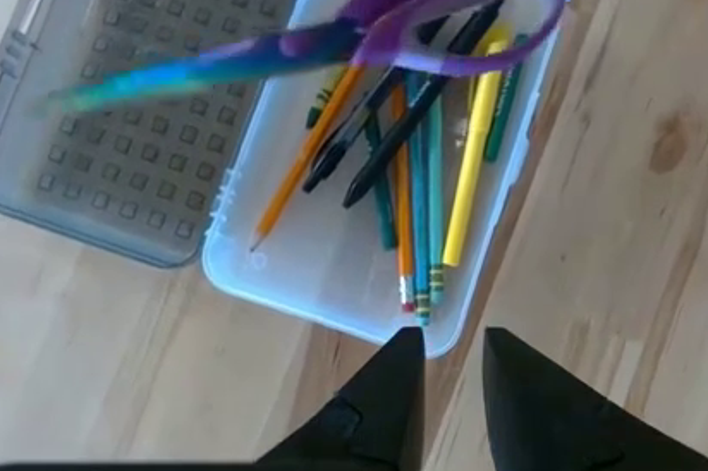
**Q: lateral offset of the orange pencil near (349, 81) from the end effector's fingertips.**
0.045 m to the left

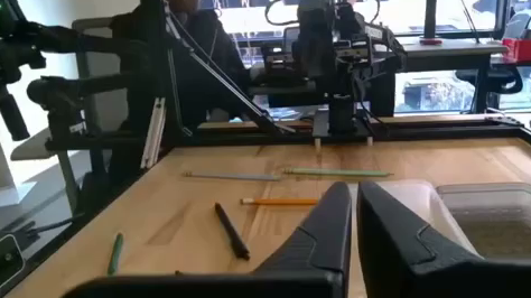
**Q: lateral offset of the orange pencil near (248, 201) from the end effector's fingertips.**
0.110 m to the left

